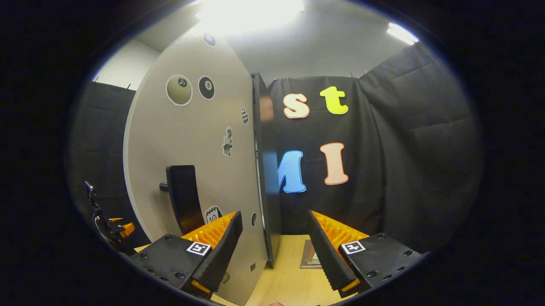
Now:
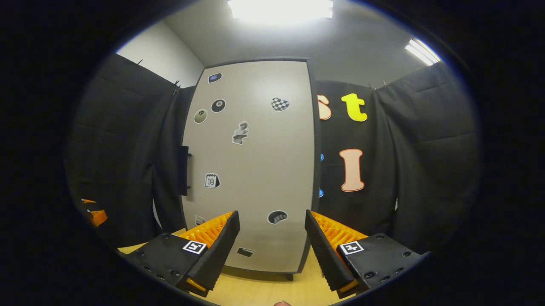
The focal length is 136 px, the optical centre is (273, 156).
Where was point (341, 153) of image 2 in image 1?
[322, 148]
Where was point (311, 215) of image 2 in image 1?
on the gripper
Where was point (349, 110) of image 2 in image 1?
[328, 104]
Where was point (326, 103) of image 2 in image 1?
[304, 101]
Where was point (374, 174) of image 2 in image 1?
[360, 166]
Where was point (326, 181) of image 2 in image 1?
[307, 176]
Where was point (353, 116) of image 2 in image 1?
[332, 110]
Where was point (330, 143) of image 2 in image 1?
[309, 139]
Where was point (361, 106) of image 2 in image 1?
[341, 98]
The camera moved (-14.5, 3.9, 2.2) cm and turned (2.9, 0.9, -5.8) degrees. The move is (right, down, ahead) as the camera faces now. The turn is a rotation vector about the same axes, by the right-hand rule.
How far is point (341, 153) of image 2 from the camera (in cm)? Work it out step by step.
In image 1: (322, 148)
Lens distortion: too large to triangulate
Estimated depth ≈ 79.2 cm
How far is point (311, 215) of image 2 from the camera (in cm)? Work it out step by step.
In image 1: it moves with the camera, so can't triangulate
Estimated depth ≈ 12.9 cm
